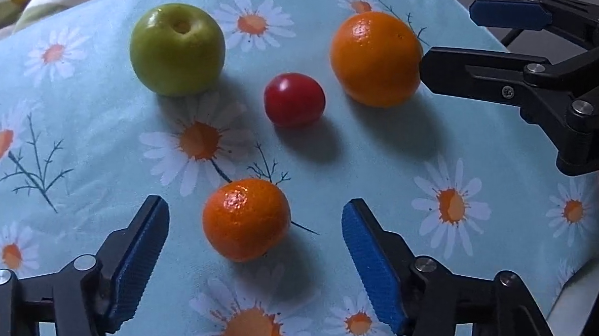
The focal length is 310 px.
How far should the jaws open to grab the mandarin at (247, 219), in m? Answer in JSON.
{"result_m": 0.036}
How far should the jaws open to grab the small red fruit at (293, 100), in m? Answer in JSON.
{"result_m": 0.033}
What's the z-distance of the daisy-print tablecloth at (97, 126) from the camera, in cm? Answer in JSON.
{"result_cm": 16.4}
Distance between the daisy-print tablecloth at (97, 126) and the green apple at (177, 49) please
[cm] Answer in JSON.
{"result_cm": 6.9}
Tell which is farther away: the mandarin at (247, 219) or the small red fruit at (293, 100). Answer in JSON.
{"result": "small red fruit"}
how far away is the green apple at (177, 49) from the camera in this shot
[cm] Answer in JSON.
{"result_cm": 14.3}
